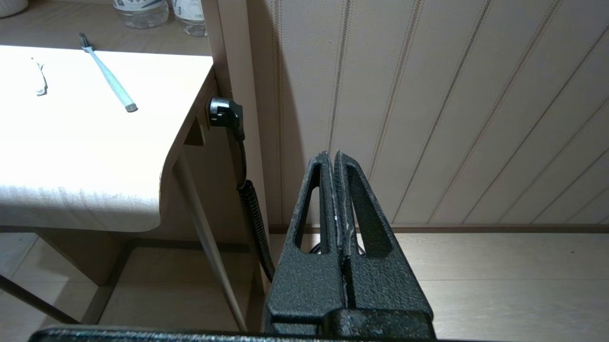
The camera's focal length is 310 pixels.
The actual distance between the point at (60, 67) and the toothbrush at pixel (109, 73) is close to 68 millimeters.
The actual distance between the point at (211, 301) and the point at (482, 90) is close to 1009 millimeters.
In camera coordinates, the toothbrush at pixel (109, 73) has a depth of 365 millimeters.
